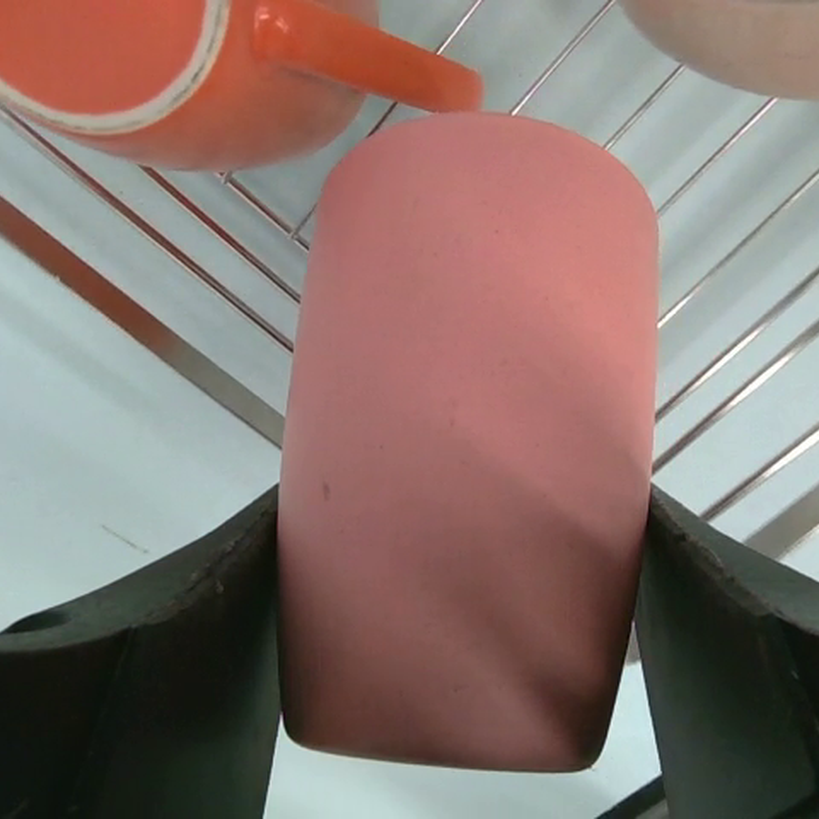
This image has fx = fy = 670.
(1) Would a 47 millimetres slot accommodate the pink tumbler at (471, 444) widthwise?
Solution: Nope.
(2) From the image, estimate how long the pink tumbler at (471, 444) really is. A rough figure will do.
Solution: 10 centimetres end to end.
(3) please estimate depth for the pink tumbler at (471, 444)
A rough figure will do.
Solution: Approximately 10 centimetres.
